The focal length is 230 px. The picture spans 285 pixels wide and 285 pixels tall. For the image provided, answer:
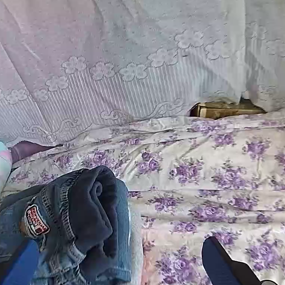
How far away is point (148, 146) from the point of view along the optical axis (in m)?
0.457

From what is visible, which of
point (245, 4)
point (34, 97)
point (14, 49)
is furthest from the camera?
point (34, 97)

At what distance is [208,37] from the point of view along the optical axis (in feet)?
1.229

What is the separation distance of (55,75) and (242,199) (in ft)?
1.474

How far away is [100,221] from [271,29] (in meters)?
0.454

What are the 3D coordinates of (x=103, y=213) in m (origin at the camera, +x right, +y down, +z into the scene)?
(-0.041, 0.073, 0.229)

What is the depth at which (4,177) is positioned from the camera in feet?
1.631

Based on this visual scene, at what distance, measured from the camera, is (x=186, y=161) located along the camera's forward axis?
0.432m

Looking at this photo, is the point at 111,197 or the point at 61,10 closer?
the point at 111,197

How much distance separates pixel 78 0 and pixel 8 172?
0.446 metres

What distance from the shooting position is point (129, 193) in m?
0.440

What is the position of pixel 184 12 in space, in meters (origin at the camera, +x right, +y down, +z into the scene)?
(0.078, -0.231, 0.354)

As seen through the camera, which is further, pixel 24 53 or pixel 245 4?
pixel 24 53

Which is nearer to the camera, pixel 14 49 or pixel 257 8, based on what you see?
pixel 257 8

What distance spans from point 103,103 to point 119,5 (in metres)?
0.208

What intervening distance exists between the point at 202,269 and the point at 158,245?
0.294 feet

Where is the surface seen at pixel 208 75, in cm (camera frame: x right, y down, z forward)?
(12.7, -13.1, 41.5)

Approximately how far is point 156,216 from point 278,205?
0.249 meters

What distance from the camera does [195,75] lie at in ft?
1.369

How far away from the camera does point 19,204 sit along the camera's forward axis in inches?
11.45

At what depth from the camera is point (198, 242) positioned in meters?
0.362

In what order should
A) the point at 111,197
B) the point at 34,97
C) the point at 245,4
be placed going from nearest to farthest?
the point at 111,197 → the point at 245,4 → the point at 34,97

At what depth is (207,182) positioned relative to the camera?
40.9 centimetres
